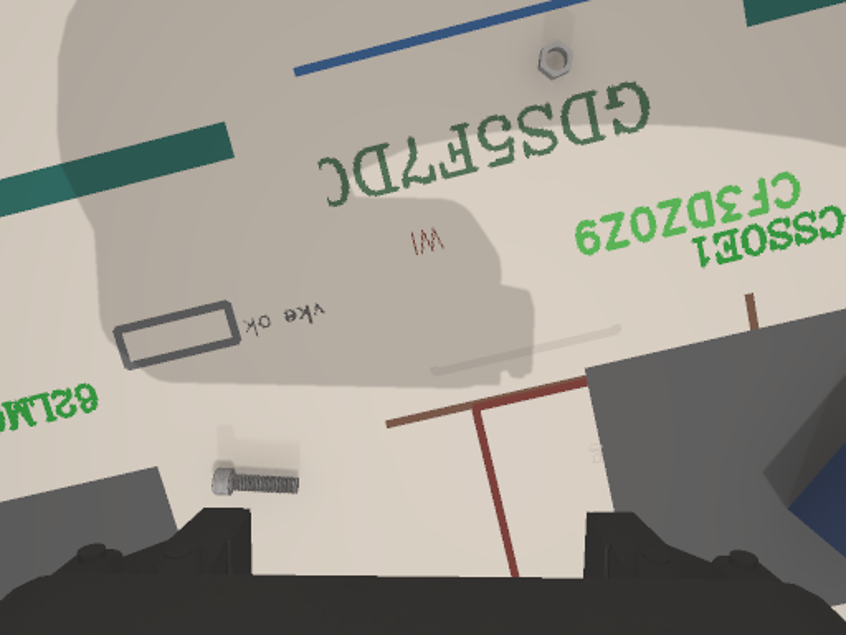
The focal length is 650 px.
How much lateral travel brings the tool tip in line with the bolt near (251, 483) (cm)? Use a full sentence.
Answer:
The sideways correction needed to align the end effector with the bolt near (251, 483) is 5.8 centimetres left.
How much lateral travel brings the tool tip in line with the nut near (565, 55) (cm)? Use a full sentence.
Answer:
The sideways correction needed to align the end effector with the nut near (565, 55) is 4.6 centimetres right.
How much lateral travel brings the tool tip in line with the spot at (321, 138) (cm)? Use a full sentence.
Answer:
The sideways correction needed to align the end effector with the spot at (321, 138) is 3.2 centimetres left.
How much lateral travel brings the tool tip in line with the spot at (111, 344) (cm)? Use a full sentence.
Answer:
The sideways correction needed to align the end effector with the spot at (111, 344) is 10.6 centimetres left.
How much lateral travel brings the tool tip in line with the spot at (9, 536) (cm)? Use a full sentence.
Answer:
The sideways correction needed to align the end effector with the spot at (9, 536) is 14.9 centimetres left.
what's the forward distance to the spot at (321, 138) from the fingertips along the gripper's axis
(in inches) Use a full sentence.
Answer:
The approach depth from the fingertips to the spot at (321, 138) is about 3.4 inches.
